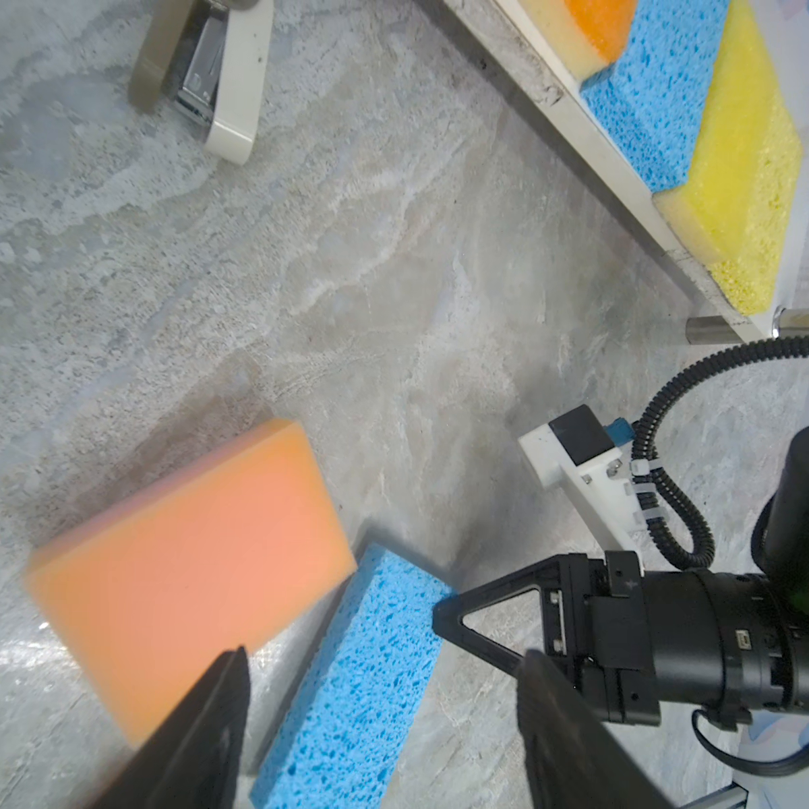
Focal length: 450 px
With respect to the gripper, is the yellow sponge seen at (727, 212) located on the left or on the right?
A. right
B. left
A.
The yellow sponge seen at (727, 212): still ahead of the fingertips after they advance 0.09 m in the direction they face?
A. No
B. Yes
B.
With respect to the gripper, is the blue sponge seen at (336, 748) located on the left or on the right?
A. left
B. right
A.
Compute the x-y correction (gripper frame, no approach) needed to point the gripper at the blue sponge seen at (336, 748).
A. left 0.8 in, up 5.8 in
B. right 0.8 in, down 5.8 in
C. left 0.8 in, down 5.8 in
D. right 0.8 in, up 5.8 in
C.
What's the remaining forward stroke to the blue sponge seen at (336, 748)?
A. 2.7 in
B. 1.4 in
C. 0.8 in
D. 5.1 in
A.
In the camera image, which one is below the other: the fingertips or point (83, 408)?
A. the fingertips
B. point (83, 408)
A.
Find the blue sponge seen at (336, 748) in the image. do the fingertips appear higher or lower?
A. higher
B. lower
A.
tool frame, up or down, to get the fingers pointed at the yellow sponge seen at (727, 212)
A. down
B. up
B.
